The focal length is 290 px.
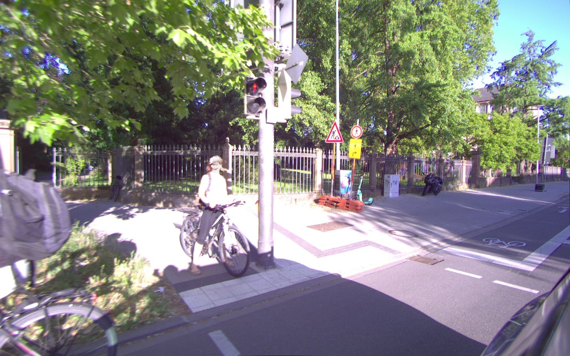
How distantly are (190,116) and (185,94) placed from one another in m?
0.94

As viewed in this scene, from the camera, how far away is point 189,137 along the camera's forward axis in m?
34.9

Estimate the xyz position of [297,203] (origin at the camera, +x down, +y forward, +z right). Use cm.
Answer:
(102, 1078, 62)

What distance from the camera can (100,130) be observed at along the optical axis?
18388mm

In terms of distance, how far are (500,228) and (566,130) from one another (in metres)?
48.1

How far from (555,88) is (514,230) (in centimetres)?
5257

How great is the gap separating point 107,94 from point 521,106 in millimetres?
64021

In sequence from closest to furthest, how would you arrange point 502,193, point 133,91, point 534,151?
1. point 133,91
2. point 502,193
3. point 534,151

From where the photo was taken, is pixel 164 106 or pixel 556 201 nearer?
pixel 556 201

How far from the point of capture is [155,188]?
10.6 meters

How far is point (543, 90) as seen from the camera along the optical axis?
41.5m

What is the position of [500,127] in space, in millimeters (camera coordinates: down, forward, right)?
(-3772, 24438, 18237)

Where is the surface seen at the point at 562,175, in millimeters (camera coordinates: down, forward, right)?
(169, 43618, 41688)

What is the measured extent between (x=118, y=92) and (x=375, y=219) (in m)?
7.11

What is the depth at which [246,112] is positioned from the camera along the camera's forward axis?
4.34 m

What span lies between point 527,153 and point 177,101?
43.9m

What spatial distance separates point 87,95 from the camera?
12.7ft

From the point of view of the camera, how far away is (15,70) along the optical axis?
338cm

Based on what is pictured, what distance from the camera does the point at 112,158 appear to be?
13.7 m

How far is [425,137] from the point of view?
21.5 m

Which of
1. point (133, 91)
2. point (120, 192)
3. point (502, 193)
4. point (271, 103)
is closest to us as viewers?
point (271, 103)

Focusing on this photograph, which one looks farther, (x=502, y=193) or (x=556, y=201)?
(x=502, y=193)

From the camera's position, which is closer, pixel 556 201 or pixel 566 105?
pixel 556 201
